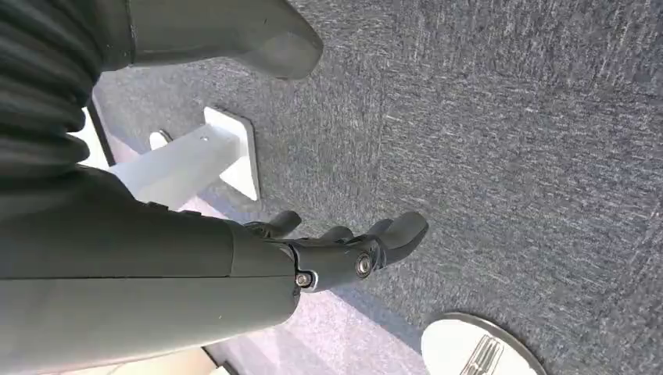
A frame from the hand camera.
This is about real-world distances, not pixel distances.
Q1. Between the spot at pixel (532, 124) and the spot at pixel (485, 269), what's the distance?
A1. Somewhere around 333 millimeters.

Q2. For this image, determine the depth of the spot at pixel (513, 339).
A2. Looks like 738 millimeters.

Q3. depth from camera for the spot at pixel (485, 269)
A3. About 729 millimeters from the camera.

Q4. How much extra distance from the camera does the spot at pixel (110, 112) have compared with the spot at pixel (495, 93)?
A4. Close to 1569 millimeters.

Q5. how far is it the spot at pixel (495, 93) to the spot at pixel (110, 112)
A5. 2327 millimeters or so.

Q6. how far away is the spot at pixel (513, 339) from the spot at pixel (639, 328)
A6. I'd say 228 millimeters.

Q7. distance from camera to the spot at pixel (639, 328)?
A7. I'd estimate 571 millimeters.

